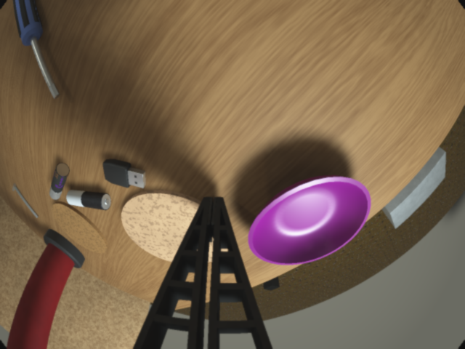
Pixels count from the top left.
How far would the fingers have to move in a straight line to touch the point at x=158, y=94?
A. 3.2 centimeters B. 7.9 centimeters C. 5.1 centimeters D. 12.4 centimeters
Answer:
B. 7.9 centimeters
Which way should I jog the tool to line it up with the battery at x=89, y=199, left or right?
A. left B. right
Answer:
A. left
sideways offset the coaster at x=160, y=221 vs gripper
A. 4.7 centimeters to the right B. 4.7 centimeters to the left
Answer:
B. 4.7 centimeters to the left
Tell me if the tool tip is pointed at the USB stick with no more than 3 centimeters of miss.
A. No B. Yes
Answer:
A. No
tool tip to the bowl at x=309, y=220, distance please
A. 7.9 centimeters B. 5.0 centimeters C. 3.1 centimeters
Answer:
A. 7.9 centimeters
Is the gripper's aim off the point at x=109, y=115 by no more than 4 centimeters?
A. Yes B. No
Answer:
B. No
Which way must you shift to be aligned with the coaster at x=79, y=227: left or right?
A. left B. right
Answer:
A. left
